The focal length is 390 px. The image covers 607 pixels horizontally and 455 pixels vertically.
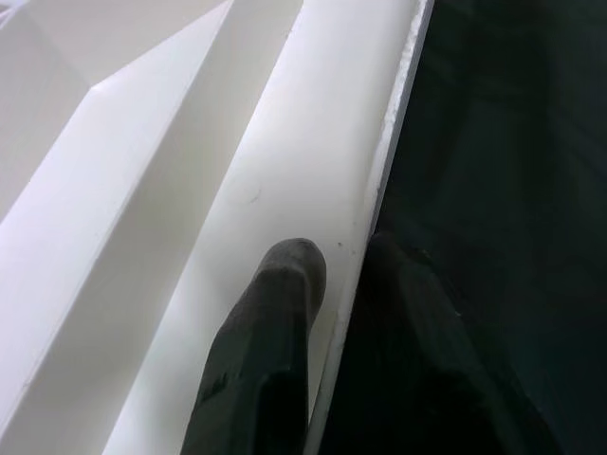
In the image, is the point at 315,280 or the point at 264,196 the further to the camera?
the point at 264,196

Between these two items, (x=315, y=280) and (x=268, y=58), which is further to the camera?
(x=268, y=58)

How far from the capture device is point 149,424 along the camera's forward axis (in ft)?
0.400

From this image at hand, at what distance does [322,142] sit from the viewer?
0.153 metres

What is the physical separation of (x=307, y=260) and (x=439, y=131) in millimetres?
87

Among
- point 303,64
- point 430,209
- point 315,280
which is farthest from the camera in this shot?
point 303,64

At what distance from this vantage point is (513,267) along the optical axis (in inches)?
4.42

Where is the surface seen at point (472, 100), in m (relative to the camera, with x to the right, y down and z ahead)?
(0.062, -0.048, 0.144)

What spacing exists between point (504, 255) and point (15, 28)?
26.5cm

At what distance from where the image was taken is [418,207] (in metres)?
0.128

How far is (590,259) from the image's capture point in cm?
11.1

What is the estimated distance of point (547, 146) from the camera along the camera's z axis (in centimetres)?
13.1

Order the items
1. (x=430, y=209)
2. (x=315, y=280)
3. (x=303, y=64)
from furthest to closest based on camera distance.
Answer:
(x=303, y=64) → (x=430, y=209) → (x=315, y=280)

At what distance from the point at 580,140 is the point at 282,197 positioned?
0.344 feet

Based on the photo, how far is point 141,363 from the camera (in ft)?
0.436

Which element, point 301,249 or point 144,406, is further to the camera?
point 144,406

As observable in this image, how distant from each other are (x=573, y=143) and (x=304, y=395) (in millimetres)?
124

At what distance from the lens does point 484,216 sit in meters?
0.122

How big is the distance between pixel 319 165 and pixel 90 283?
0.088 m

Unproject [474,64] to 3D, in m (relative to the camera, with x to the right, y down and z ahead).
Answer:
(0.066, -0.064, 0.152)

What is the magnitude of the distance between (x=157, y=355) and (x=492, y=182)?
0.128 meters

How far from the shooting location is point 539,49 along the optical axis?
0.147 metres

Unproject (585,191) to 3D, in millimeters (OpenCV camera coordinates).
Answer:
(88, -11, 120)
